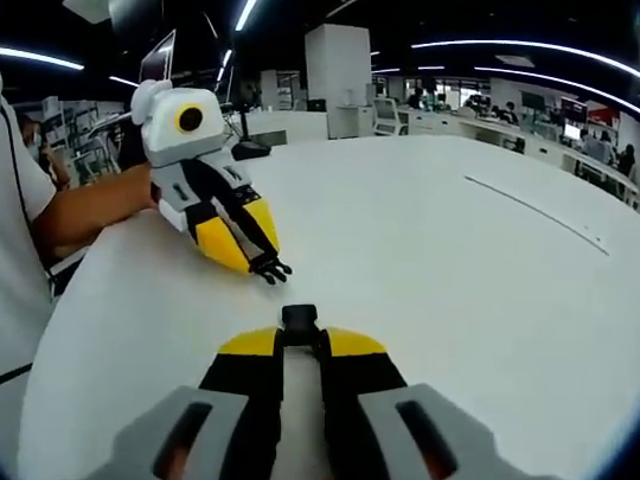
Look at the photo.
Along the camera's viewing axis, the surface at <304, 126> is 83.1 inches out.
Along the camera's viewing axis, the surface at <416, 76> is 191.5 inches out.
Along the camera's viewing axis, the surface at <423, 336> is 5.4 inches out.
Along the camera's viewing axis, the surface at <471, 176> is 17.9 inches out.
